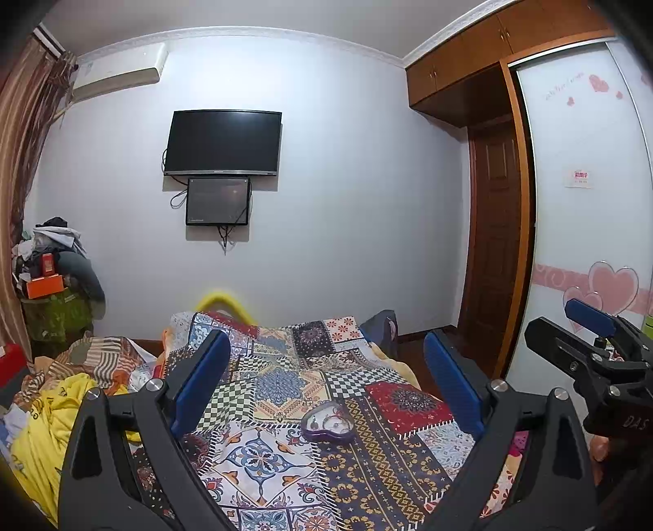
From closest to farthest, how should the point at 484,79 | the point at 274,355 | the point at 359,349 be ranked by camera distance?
1. the point at 274,355
2. the point at 359,349
3. the point at 484,79

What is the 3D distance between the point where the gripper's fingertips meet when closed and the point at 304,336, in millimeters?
882

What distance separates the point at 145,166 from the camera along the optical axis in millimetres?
1215

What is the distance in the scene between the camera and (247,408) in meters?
0.440

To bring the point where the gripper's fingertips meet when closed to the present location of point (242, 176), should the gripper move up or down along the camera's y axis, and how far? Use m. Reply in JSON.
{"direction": "up", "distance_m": 0.565}

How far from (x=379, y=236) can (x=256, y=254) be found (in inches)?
34.57

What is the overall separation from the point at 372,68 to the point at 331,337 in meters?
2.031

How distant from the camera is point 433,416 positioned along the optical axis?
0.418 meters

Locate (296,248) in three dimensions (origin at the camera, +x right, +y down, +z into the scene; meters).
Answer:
(-0.202, -0.098, 1.626)

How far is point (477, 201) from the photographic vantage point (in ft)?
6.244

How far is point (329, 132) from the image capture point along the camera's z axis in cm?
157.6

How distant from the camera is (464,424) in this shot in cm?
7.3

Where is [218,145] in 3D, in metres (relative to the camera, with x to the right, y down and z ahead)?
(-0.661, -0.715, 1.301)

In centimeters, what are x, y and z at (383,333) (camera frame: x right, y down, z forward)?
(38.2, 47.0, 161.9)

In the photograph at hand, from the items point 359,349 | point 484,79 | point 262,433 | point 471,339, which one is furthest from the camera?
point 471,339

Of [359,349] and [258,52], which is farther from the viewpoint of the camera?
[258,52]

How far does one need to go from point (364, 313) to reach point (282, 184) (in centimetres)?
110.6

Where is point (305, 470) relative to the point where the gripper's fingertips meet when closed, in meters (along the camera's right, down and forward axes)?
(-0.036, 0.301, 0.174)

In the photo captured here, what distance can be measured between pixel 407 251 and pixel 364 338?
1140mm

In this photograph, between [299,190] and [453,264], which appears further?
[453,264]

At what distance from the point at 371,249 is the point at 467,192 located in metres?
1.140

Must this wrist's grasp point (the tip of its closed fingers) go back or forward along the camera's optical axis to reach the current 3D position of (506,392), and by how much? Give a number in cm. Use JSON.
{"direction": "back", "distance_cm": 6.3}

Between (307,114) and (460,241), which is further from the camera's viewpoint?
(460,241)

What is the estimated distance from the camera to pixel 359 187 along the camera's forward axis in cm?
170.4

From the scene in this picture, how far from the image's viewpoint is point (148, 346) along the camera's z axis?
84.9cm

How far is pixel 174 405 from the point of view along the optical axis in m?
0.066

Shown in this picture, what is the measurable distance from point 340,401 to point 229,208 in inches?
49.23
